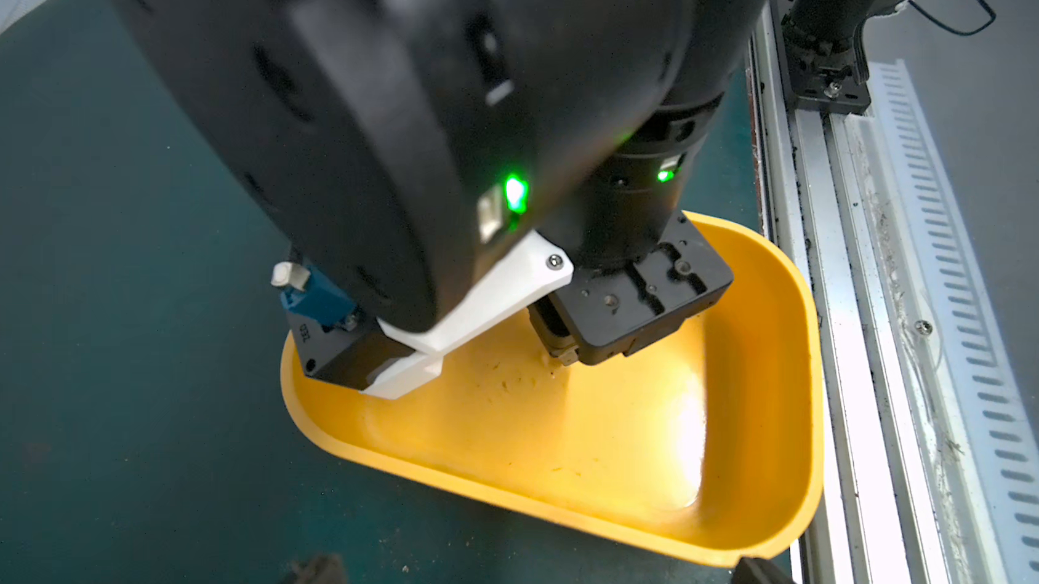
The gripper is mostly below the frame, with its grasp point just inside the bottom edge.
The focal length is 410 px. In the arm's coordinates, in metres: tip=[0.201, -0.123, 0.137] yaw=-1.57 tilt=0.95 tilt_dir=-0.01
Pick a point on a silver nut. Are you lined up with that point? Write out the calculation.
Silver nut: pixel (292, 274)
Going straight down, the gripper lands at: (536, 578)
Error right in the picture ≈ -0.069 m
Error up in the picture ≈ 0.071 m
Picture right, in the arm's axes = (cos(yaw), sin(yaw)) = (cos(-1.57), sin(-1.57)) = (0.001, -1.000)
Picture up, in the arm's axes = (-sin(yaw), cos(yaw)) = (1.000, 0.001)
Move = error right × picture right + error up × picture up = -0.069 × (0.001, -1.000) + 0.071 × (1.000, 0.001) = (0.071, 0.069) m
Goal = tip + move = (0.201, -0.123) + (0.071, 0.069) = (0.272, -0.054) m
Length of the move = √(0.071² + 0.069²) = 0.099 m
Lined up (within 0.02 m)? 0.099 ≥ 0.02, so no
